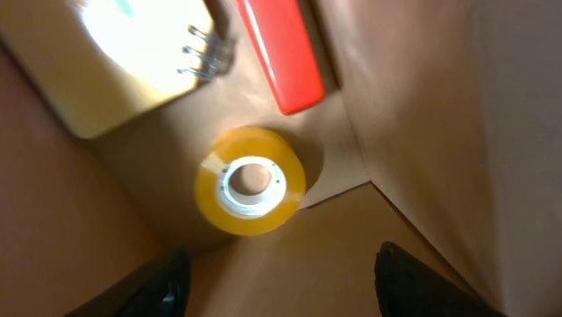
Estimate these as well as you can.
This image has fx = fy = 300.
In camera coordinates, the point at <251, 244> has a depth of 17 cm.
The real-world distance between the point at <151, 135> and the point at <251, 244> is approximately 8 cm.
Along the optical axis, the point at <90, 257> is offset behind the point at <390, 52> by 3 cm.
